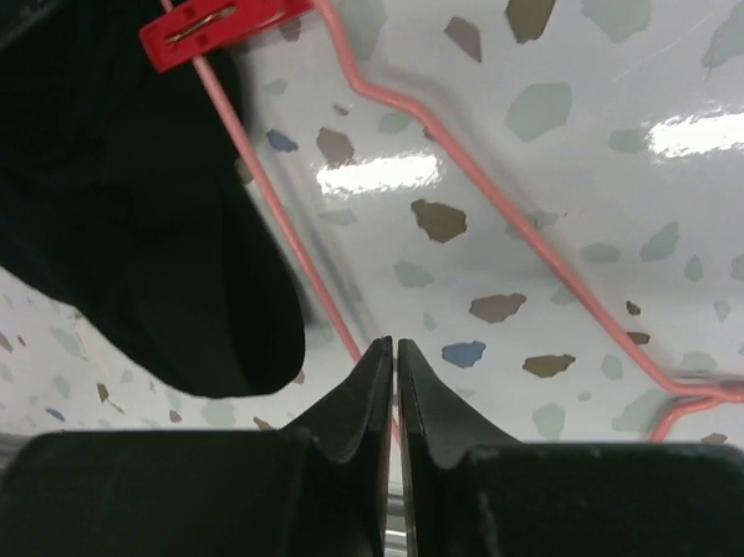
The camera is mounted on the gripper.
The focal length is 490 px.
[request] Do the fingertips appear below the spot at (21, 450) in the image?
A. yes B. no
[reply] B.
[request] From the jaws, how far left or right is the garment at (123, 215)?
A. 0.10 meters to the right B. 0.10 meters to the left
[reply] B.
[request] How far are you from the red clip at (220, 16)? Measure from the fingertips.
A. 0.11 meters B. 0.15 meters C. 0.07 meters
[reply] A.
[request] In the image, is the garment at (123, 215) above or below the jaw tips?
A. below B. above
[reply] B.
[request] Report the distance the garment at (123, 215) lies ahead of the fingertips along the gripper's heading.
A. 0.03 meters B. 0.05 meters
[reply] B.
